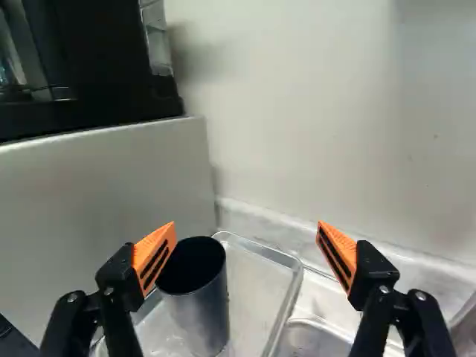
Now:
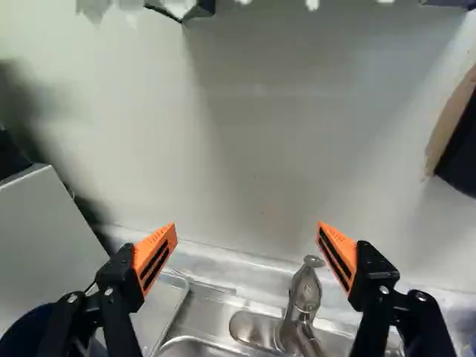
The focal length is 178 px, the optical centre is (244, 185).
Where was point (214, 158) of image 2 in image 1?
[385, 110]
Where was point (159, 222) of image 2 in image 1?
[274, 192]
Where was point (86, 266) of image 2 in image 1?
[202, 224]
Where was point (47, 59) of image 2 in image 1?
[221, 16]
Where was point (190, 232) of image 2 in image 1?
[308, 207]
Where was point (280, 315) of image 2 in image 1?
hidden
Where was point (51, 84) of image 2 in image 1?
[215, 43]
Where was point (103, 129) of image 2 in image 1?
[253, 86]
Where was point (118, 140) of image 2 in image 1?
[265, 97]
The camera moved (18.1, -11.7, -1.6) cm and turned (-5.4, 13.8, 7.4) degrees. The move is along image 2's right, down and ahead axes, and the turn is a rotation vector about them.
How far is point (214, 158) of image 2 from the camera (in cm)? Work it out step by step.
In image 1: (385, 110)
Lens distortion: small
Corrected for the turn = (385, 110) rotated by (5.4, -13.8, -7.4) degrees = (320, 88)
Disparity in x = 320 − 214 = 106 px
Pixels from centre = 320 − 244 = 76 px
Depth = (focal length × move right − pixels from centre × move ahead) ÷ disparity = (178 × 18.1 − 76 × (-1.6)) ÷ 106 = (3221.8 − (-121.6)) ÷ 106 = 3343.4 ÷ 106 = 31.5 cm
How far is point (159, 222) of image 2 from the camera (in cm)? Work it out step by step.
In image 1: (274, 192)
Lens distortion: small
Corrected for the turn = (274, 192) rotated by (5.4, -13.8, -7.4) degrees = (230, 174)
Disparity in x = 230 − 159 = 71 px
Pixels from centre = 230 − 244 = -14 px
Depth = (focal length × move right − pixels from centre × move ahead) ÷ disparity = (178 × 18.1 − (-14) × (-1.6)) ÷ 71 = (3221.8 − 22.4) ÷ 71 = 3199.4 ÷ 71 = 45.1 cm
